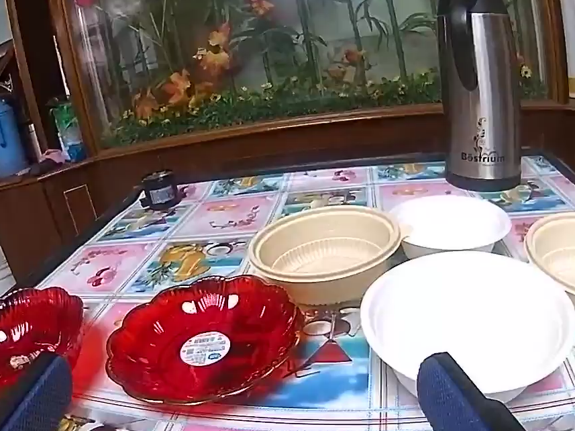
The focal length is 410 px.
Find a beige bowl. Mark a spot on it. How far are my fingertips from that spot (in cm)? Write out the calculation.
Where the fingertips would meet: pixel (247, 348), depth ≈ 12.9 cm
Beige bowl: pixel (327, 252), depth ≈ 44.7 cm
Forward = object depth - fingertip depth = 44.7 - 12.9 = 31.8 cm
Right of the fingertips ≈ 9.1 cm
Down from the fingertips ≈ -1.7 cm
Distance = √(forward² + right² + down²) = √(31.8² + 9.1² + (-1.7)²) = 33.1 cm
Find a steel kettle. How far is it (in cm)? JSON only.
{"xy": [476, 46], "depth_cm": 44.8}
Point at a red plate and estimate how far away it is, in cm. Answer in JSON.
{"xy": [204, 340], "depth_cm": 35.3}
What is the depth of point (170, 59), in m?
1.424
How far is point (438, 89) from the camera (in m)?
1.257
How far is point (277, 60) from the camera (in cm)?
136.8
